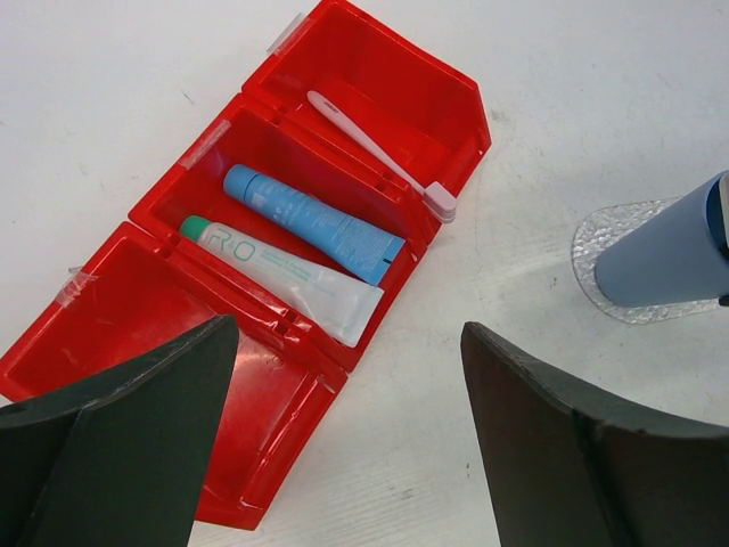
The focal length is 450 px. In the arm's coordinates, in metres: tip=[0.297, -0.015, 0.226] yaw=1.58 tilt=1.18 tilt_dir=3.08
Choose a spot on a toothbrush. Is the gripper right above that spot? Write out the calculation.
Toothbrush: pixel (439, 199)
Going straight down, the gripper lands at: (318, 372)
Error right in the image ≈ 0.083 m
Error up in the image ≈ 0.125 m
Image right, in the arm's axes = (cos(yaw), sin(yaw)) = (cos(1.58), sin(1.58)) = (-0.009, 1.000)
Image up, in the arm's axes = (-sin(yaw), cos(yaw)) = (-1.000, -0.009)
Move = error right · image right + error up · image up = 0.083 · (-0.009, 1.000) + 0.125 · (-1.000, -0.009) = (-0.126, 0.082) m
Target = tip + move = (0.297, -0.015) + (-0.126, 0.082) = (0.171, 0.067) m
Length of the move = √((-0.126)² + 0.082²) = 0.150 m
Lined up (within 0.02 m)? 0.150 ≥ 0.02, so no
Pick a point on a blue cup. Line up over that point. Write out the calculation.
Blue cup: pixel (669, 261)
Going straight down, the gripper lands at: (318, 372)
Error right in the image ≈ 0.247 m
Error up in the image ≈ 0.080 m
Image right, in the arm's axes = (cos(yaw), sin(yaw)) = (cos(1.58), sin(1.58)) = (-0.009, 1.000)
Image up, in the arm's axes = (-sin(yaw), cos(yaw)) = (-1.000, -0.009)
Move = error right · image right + error up · image up = 0.247 · (-0.009, 1.000) + 0.080 · (-1.000, -0.009) = (-0.082, 0.246) m
Target = tip + move = (0.297, -0.015) + (-0.082, 0.246) = (0.215, 0.231) m
Length of the move = √((-0.082)² + 0.246²) = 0.259 m
Already lined up (within 0.02 m)? 0.259 ≥ 0.02, so no
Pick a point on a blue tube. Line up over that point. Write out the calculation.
Blue tube: pixel (362, 247)
Going straight down, the gripper lands at: (318, 372)
Error right in the image ≈ 0.030 m
Error up in the image ≈ 0.093 m
Image right, in the arm's axes = (cos(yaw), sin(yaw)) = (cos(1.58), sin(1.58)) = (-0.009, 1.000)
Image up, in the arm's axes = (-sin(yaw), cos(yaw)) = (-1.000, -0.009)
Move = error right · image right + error up · image up = 0.030 · (-0.009, 1.000) + 0.093 · (-1.000, -0.009) = (-0.093, 0.029) m
Target = tip + move = (0.297, -0.015) + (-0.093, 0.029) = (0.204, 0.014) m
Length of the move = √((-0.093)² + 0.029²) = 0.097 m
Already lined up (within 0.02 m)? 0.097 ≥ 0.02, so no
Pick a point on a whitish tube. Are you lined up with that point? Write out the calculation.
Whitish tube: pixel (340, 302)
Going straight down, the gripper lands at: (318, 372)
Error right in the image ≈ 0.013 m
Error up in the image ≈ 0.049 m
Image right, in the arm's axes = (cos(yaw), sin(yaw)) = (cos(1.58), sin(1.58)) = (-0.009, 1.000)
Image up, in the arm's axes = (-sin(yaw), cos(yaw)) = (-1.000, -0.009)
Move = error right · image right + error up · image up = 0.013 · (-0.009, 1.000) + 0.049 · (-1.000, -0.009) = (-0.049, 0.013) m
Target = tip + move = (0.297, -0.015) + (-0.049, 0.013) = (0.248, -0.002) m
Length of the move = √((-0.049)² + 0.013²) = 0.051 m
Lined up (within 0.02 m)? 0.051 ≥ 0.02, so no
